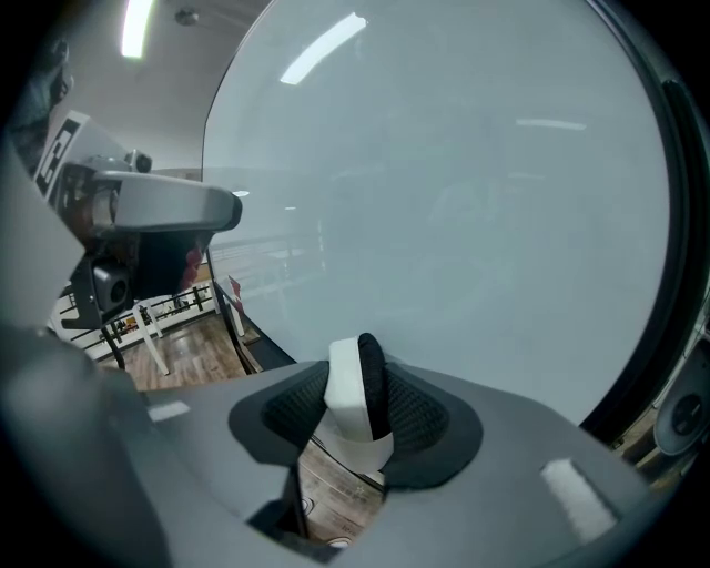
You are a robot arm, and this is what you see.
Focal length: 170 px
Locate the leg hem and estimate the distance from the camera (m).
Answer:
leg hem not found
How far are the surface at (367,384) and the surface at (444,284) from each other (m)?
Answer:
0.074 metres
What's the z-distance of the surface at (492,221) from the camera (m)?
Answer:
0.068 metres
